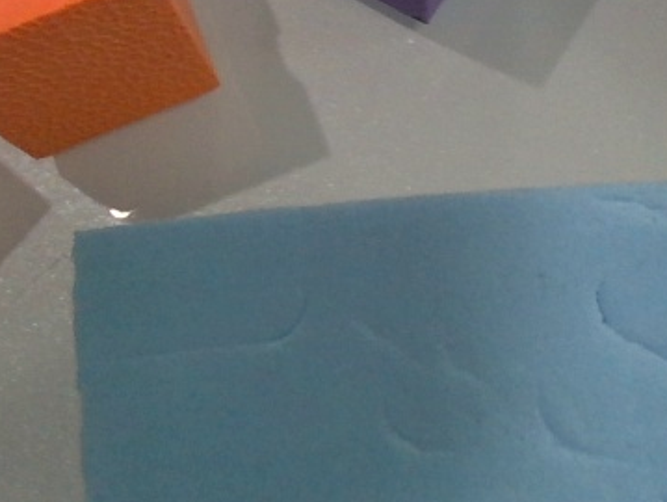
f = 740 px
From where the picture was taken, the spot at pixel (4, 79) is about 175 mm away.
Out of the spot at pixel (47, 305) and the spot at pixel (443, 257), the one further from the camera is the spot at pixel (47, 305).
In this image, the depth of the spot at pixel (95, 75) is roughly 188 mm.
